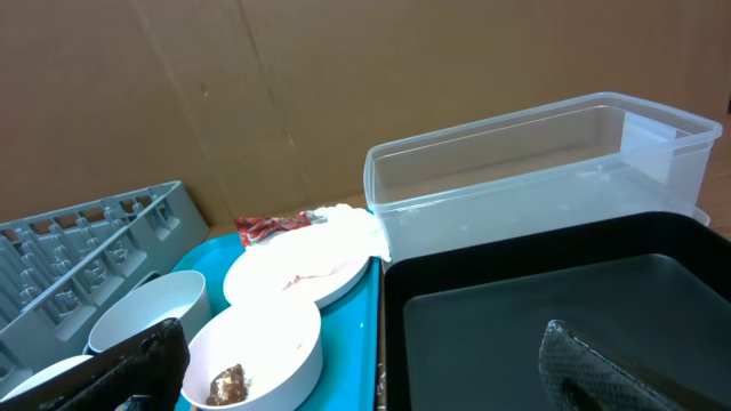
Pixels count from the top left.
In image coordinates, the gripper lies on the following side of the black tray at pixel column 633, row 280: left.
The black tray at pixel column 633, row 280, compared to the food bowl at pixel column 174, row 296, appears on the right side in the image.
